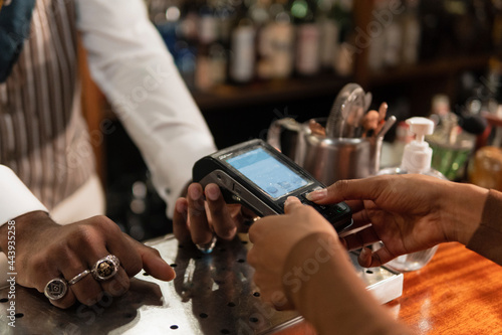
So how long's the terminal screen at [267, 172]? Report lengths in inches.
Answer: 2.8 inches.
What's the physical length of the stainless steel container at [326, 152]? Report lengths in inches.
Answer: 4.8 inches.
